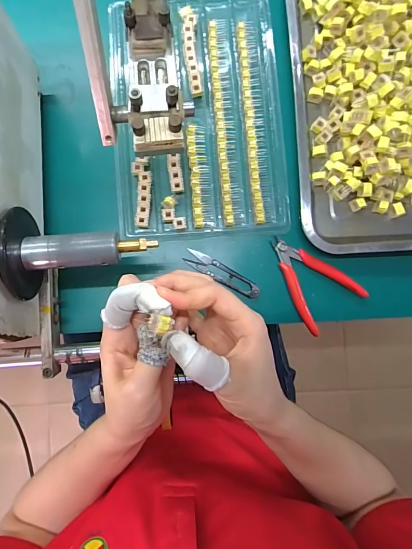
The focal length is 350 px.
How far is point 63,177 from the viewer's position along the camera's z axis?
448 millimetres

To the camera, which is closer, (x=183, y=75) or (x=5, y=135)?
(x=5, y=135)

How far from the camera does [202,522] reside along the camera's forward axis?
0.274m

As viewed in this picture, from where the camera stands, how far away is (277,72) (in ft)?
1.452

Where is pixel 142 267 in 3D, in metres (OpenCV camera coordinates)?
(-0.081, -0.010, 0.435)

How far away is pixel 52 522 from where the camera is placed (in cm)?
32.7

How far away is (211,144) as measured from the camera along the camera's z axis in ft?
1.443

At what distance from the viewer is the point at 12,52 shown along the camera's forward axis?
32.8 centimetres

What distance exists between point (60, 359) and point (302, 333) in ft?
3.345

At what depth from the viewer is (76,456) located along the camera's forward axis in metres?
0.307

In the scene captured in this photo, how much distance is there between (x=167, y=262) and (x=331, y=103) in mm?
288

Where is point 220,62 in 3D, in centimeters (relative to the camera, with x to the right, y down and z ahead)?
(1.8, -27.9, 44.7)

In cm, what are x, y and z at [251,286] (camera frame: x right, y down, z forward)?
(5.5, 1.3, 43.8)

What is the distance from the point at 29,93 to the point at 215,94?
22.2 centimetres

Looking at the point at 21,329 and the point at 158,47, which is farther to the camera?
the point at 21,329

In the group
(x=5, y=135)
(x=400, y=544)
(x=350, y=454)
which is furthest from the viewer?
(x=350, y=454)

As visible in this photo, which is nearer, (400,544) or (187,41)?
(400,544)

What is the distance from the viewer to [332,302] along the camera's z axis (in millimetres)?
475

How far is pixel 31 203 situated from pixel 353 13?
0.446 meters

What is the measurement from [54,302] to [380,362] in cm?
147.7

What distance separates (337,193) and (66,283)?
1.153 feet

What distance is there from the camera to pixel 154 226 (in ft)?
1.421

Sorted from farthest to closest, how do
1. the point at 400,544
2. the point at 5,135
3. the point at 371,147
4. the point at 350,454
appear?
the point at 371,147 > the point at 350,454 > the point at 5,135 > the point at 400,544
